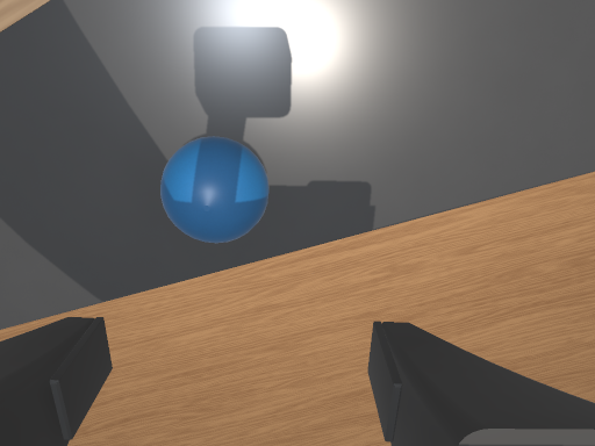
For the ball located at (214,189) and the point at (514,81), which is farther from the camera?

The point at (514,81).

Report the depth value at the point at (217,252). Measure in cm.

26.5 cm.

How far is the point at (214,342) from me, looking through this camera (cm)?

120.8 cm.

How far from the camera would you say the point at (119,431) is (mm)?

1330 mm.

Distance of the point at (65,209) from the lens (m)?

0.251 m.

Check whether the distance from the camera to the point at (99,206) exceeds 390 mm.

No.

